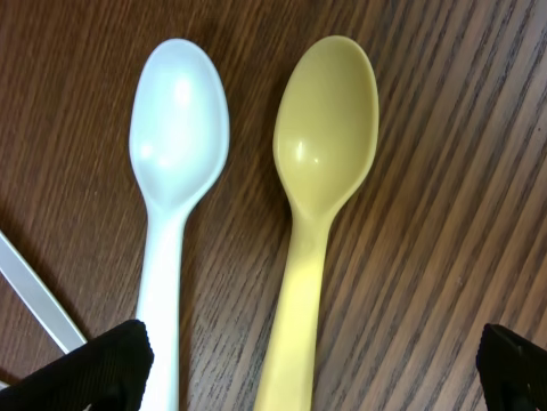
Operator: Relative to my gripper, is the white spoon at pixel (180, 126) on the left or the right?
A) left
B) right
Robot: A
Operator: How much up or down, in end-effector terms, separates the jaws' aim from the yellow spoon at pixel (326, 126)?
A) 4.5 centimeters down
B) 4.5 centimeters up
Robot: B
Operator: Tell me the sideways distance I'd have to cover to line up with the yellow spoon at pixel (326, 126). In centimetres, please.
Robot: 0.4 centimeters right
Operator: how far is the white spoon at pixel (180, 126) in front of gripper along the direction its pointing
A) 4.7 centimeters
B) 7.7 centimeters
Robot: A
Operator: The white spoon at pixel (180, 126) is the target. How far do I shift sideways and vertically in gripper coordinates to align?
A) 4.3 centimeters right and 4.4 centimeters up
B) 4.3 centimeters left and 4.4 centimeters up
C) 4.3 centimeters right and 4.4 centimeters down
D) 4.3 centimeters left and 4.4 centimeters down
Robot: B
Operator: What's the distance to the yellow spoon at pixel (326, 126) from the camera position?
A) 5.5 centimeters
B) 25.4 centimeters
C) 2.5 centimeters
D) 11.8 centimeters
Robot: D
